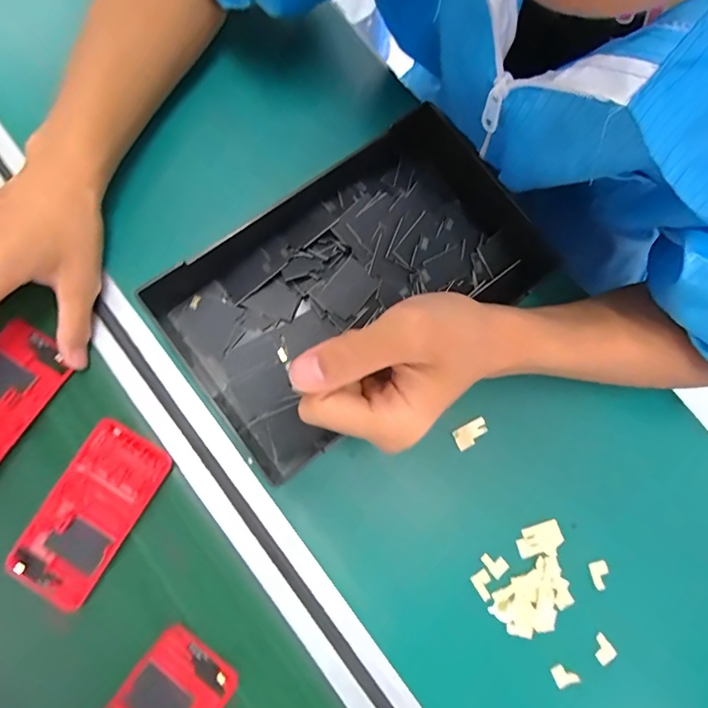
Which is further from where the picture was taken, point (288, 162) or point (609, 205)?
point (288, 162)

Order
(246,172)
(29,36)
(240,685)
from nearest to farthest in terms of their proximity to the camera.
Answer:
1. (240,685)
2. (246,172)
3. (29,36)

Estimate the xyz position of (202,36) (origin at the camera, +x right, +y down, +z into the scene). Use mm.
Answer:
(-127, -266, 390)

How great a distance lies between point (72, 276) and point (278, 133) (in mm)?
227

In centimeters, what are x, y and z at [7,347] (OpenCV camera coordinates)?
(-25.7, -0.5, 34.5)

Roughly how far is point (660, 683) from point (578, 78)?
673 mm

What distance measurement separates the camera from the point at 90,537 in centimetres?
32.9

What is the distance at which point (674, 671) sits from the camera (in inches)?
21.71

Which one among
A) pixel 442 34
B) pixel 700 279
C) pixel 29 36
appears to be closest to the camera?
pixel 700 279

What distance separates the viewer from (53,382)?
347mm

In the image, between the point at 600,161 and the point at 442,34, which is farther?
the point at 442,34

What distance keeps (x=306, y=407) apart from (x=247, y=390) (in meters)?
0.13

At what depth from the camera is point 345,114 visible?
0.44 metres

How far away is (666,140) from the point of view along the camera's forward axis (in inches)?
7.80

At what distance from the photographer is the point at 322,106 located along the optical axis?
443mm

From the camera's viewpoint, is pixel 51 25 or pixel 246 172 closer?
pixel 246 172

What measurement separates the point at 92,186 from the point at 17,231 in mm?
64

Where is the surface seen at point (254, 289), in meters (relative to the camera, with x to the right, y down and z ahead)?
(-0.074, -0.049, 0.349)

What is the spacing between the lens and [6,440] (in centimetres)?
33.3

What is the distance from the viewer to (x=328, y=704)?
0.32 metres

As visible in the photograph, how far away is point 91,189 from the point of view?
1.122ft

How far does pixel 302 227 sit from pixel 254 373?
0.12 meters

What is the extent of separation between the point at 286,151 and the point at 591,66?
11.93 inches
